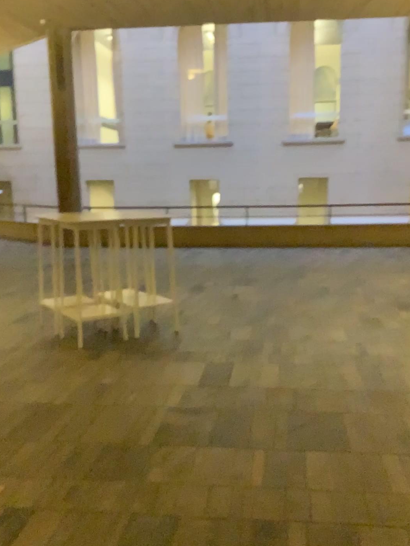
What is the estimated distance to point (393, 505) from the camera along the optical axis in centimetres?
289

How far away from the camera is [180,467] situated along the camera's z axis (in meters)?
3.33

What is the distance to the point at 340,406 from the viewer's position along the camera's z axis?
4.13 meters

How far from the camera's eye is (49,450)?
3.55 meters

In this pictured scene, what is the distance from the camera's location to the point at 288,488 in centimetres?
309

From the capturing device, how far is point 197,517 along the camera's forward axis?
283 centimetres

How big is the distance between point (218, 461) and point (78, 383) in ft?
5.21

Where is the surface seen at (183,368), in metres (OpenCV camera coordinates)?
(-0.17, 0.75, 4.82)

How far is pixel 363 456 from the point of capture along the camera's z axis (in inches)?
134

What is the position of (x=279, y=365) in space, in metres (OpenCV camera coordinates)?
(0.58, 0.73, 4.85)

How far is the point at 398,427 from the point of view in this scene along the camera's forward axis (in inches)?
149

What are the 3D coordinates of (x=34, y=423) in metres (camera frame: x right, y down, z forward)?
(-1.08, 0.96, 3.93)

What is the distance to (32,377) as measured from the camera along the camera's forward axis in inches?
186
